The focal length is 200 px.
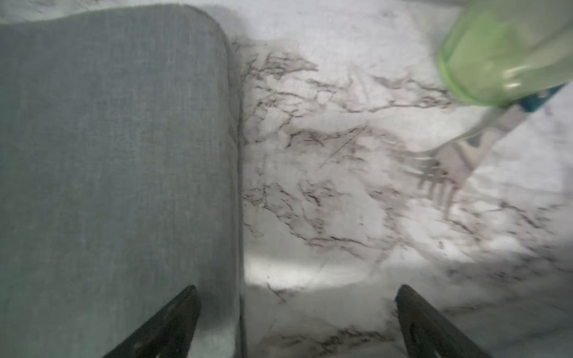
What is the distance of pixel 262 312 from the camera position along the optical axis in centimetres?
12.4

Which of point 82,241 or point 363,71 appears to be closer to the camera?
point 82,241

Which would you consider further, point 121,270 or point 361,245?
point 361,245

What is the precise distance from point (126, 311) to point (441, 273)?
6.98 inches

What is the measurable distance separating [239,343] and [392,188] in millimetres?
125

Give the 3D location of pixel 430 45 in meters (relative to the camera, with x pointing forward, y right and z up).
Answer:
(0.142, 0.099, 0.090)

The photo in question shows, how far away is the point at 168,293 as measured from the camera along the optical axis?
0.10 metres

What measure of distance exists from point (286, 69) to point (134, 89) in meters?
0.09

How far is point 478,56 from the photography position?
12.8cm

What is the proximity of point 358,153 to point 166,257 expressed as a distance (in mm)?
126

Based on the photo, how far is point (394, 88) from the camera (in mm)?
139

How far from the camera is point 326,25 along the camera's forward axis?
0.15 metres

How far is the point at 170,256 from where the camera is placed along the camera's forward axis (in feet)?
0.33

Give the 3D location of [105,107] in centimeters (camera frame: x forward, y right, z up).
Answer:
(11.2, -10.4, 3.9)

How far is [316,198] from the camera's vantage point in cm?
13.3

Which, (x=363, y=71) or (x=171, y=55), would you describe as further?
(x=363, y=71)

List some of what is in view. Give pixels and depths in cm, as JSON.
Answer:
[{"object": "fork", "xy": [434, 177], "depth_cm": 13.3}, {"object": "green cup", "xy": [502, 55], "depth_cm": 12.2}]

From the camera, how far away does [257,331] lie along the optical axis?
0.12 meters
